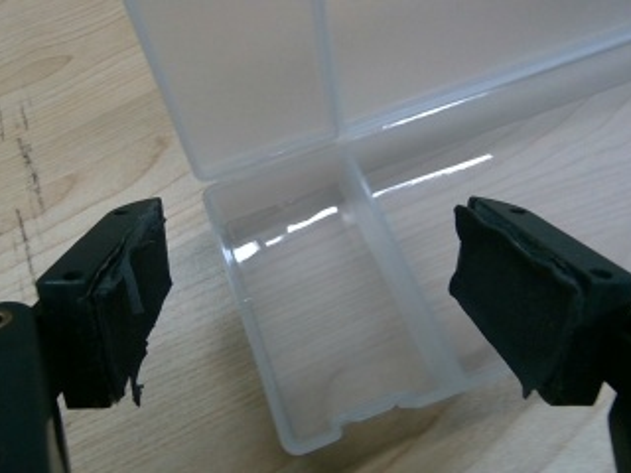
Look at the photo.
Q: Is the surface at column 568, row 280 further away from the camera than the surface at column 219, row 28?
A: no
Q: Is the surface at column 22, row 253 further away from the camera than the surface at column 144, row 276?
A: yes
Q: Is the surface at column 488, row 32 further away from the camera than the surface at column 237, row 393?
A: yes
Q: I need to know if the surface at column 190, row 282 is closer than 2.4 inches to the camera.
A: no
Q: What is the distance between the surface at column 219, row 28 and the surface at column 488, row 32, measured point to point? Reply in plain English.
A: Around 4.0 inches.
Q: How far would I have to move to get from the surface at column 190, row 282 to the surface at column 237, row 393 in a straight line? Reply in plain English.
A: It comes to 1.4 inches.
